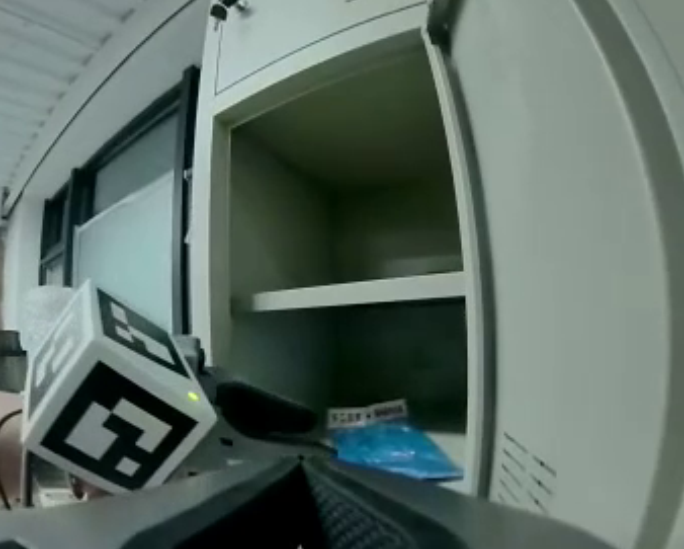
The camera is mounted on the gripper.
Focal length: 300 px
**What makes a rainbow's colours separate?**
Water droplets bend different wavelengths of sunlight by different amounts.

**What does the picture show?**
A gripper's view of an open, pale metal cabinet with a packet inside, a marker-covered cube on the left and a window behind it.

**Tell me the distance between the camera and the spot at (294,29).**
0.292m

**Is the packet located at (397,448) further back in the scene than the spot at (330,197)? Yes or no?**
no

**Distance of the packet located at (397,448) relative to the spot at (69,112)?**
2.968m

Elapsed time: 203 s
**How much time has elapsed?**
The elapsed time is 203 seconds.

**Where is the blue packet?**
The blue packet is in the lower compartment of the open cabinet, below the shelf.

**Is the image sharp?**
No, it is rather soft and blurry, with a wide-angle curve to straight edges.

